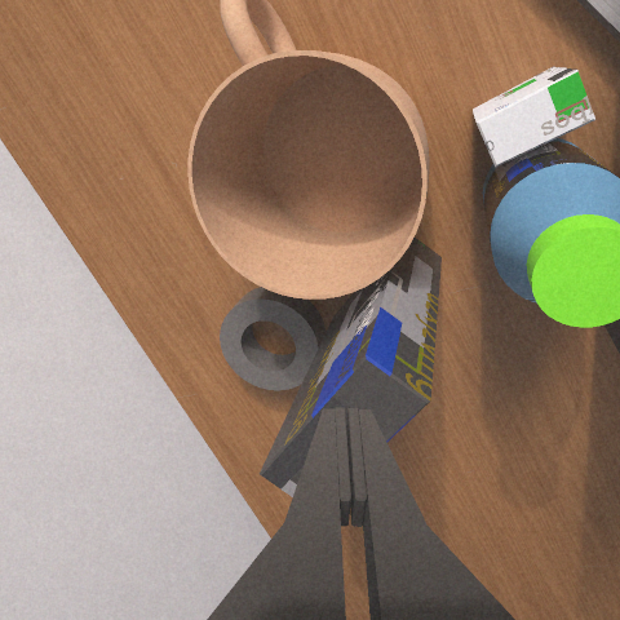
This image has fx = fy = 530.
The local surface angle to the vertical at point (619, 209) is 27°.
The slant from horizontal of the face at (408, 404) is 0°.
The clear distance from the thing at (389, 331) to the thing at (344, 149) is 0.4 centimetres.
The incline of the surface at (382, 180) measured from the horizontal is 0°.
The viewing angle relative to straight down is 29°.
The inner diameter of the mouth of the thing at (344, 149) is 8.6 centimetres.
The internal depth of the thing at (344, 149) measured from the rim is 7.3 centimetres.
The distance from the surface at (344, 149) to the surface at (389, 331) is 11.7 centimetres.
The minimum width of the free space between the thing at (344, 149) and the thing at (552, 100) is 1.8 centimetres.
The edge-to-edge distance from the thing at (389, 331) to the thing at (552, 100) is 5.4 centimetres.
